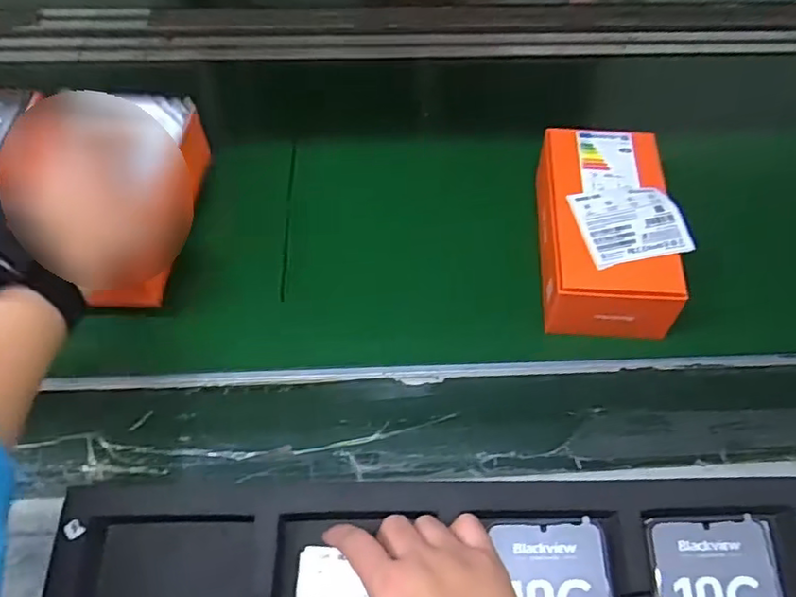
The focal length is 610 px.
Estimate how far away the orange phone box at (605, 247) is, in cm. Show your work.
Edge pixels: (615, 130), (615, 337)
True span ≈ 17.9 cm
Span in the image = 337 - 130 = 207 px
Depth = focal length · true span / span in the image = 610 · 17.9 / 207 = 52.7 cm
